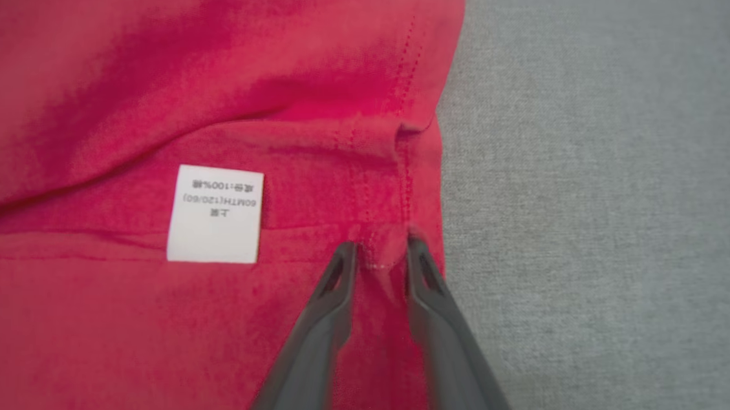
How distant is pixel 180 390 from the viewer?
3.58 inches

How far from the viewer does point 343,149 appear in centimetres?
10.6

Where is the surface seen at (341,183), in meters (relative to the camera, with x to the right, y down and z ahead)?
(-0.008, -0.007, 0.109)

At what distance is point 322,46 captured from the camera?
104 mm

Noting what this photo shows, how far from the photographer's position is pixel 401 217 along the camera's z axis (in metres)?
0.107

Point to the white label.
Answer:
(214, 213)

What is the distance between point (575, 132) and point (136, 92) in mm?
155

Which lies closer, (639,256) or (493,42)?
(639,256)

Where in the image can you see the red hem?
(409, 157)

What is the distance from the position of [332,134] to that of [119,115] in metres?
0.067

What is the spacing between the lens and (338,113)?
0.364 feet

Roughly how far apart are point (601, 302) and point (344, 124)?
0.354ft

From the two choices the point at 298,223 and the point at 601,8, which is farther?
the point at 601,8

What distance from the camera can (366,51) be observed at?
0.104 m

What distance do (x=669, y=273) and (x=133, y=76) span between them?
0.638 ft

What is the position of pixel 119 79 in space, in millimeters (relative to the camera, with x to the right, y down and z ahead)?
(-75, -39, 100)

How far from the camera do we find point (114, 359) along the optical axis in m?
0.091

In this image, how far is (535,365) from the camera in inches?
3.99

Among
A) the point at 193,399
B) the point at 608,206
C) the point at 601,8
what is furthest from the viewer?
the point at 601,8
